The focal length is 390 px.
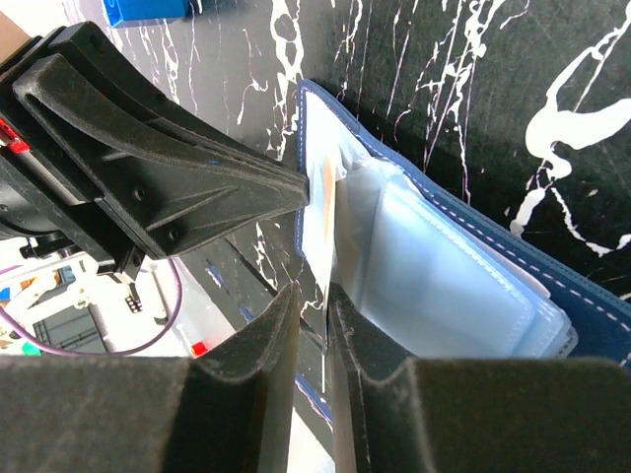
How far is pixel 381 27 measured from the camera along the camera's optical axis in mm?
134

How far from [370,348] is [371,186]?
8.2cm

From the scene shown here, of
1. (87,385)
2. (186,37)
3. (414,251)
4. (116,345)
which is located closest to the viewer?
(87,385)

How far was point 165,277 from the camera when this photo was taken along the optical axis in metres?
0.71

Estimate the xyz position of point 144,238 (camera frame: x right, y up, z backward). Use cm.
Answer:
(-8.4, 0.1, -18.8)

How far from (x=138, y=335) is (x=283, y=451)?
2.91 meters

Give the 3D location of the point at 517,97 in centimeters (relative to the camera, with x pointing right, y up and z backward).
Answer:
(5.6, 4.0, -10.7)

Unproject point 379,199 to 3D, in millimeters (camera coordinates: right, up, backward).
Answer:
(25, 16, -151)

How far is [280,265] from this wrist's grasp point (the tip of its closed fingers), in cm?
12.6

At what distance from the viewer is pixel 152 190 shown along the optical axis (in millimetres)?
183

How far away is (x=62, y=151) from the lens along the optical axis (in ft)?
0.49

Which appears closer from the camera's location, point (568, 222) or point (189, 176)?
point (568, 222)

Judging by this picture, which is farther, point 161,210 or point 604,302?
point 161,210

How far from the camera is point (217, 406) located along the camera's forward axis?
0.04 meters

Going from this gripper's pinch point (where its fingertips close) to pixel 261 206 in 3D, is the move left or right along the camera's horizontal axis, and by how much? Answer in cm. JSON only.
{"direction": "left", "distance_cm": 2.6}

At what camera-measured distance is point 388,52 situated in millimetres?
135

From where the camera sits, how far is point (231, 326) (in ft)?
1.46

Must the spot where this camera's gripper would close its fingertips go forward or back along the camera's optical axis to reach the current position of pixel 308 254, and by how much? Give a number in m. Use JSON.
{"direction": "forward", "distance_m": 0.075}

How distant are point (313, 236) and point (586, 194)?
0.13m

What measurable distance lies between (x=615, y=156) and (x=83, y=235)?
19.5 centimetres

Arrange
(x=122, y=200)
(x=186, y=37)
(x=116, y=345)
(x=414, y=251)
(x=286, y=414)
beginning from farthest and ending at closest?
(x=116, y=345)
(x=186, y=37)
(x=122, y=200)
(x=414, y=251)
(x=286, y=414)

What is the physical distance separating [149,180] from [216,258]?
8.72 inches

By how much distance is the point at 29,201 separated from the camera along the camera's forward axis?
15.6 cm

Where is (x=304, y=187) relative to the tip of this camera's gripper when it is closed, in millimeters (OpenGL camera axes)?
(-4, 45, -39)

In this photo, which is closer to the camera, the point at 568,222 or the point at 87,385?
the point at 87,385

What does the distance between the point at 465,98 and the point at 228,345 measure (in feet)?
0.33

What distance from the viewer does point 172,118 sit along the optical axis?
0.17 metres
